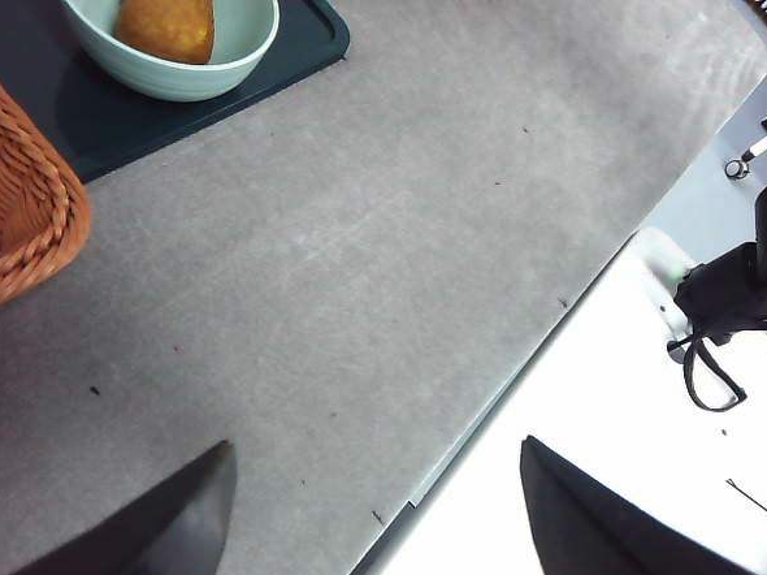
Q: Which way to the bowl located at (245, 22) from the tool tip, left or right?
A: Left.
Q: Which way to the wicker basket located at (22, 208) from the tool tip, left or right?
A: Left.
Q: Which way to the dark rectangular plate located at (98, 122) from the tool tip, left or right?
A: Left.
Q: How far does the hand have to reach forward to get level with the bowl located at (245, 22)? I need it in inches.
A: 12.0 in.
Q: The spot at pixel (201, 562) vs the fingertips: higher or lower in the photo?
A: Lower.
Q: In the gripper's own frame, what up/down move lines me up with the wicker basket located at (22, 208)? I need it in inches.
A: 0.9 in up.
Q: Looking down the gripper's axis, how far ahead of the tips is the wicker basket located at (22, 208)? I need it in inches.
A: 6.2 in.
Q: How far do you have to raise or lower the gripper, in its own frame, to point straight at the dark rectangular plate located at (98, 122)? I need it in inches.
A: 2.1 in up.
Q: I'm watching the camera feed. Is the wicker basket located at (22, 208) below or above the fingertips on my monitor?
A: Above.
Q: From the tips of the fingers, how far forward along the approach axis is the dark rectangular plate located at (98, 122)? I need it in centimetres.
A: 25.0 cm.
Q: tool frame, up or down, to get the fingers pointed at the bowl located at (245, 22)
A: Up.
